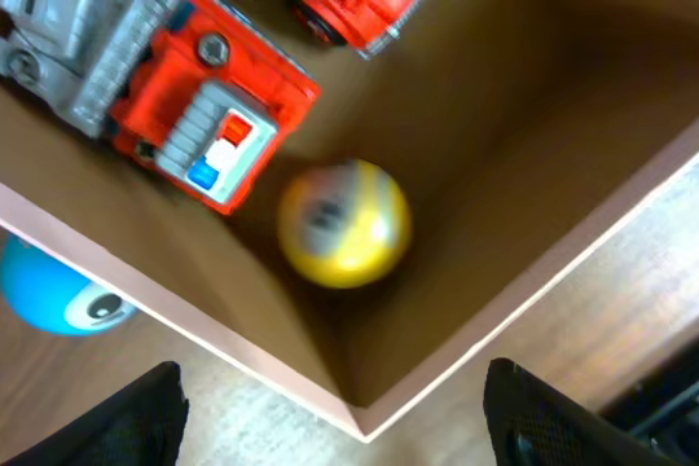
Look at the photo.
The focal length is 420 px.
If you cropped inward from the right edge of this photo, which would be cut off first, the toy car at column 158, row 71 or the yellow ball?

the yellow ball

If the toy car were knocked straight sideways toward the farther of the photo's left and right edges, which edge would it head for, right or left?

right

